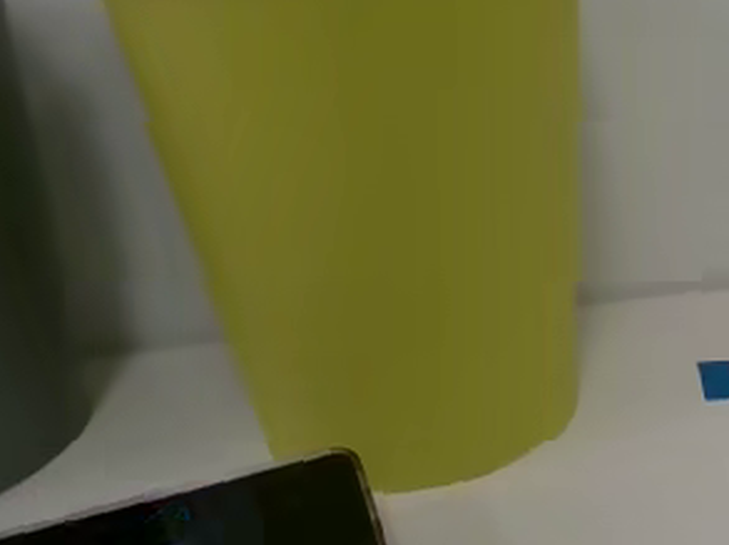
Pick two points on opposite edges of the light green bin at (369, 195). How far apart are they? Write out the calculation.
True span ≈ 16.6 cm
Edges: (188, 231), (578, 183)
Span in the image = √((578 - 188)² + (231 - 183)²) = 393 px
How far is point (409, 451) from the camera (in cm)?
41.4
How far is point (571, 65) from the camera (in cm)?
39.9
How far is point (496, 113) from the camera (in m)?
0.365
